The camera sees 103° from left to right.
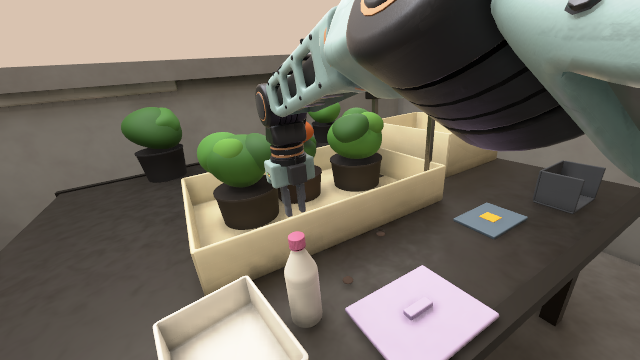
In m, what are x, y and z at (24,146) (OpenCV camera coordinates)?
(-1.847, -0.209, 1.597)

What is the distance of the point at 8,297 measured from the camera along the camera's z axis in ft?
2.409

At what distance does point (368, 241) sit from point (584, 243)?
60.5cm

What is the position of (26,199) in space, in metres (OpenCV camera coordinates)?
(-1.921, 0.128, 1.673)

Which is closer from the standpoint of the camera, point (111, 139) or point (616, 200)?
point (616, 200)

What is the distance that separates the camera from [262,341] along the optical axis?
0.537 metres

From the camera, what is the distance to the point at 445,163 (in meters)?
1.229

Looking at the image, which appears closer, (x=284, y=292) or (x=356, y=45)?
(x=356, y=45)

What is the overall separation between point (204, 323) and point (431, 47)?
2.200 ft

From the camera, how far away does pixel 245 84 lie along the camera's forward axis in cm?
211.7

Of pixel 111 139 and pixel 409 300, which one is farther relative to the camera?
pixel 111 139

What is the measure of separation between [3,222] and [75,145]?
65.2 centimetres

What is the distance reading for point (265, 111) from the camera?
0.425 metres

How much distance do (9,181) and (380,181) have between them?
89.79 inches

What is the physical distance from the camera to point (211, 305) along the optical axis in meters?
0.566

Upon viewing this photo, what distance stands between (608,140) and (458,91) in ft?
0.155

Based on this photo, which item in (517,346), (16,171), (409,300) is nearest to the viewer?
(409,300)

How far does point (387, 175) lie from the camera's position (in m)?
1.295

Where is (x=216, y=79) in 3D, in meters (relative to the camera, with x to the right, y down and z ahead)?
(-0.812, -0.788, 2.004)

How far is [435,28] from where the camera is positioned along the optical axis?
7.9 centimetres

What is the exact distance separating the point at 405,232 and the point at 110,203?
1434 mm

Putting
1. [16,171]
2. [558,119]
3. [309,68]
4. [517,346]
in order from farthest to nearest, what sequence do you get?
[16,171] > [517,346] > [309,68] > [558,119]

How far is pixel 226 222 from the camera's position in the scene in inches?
37.63
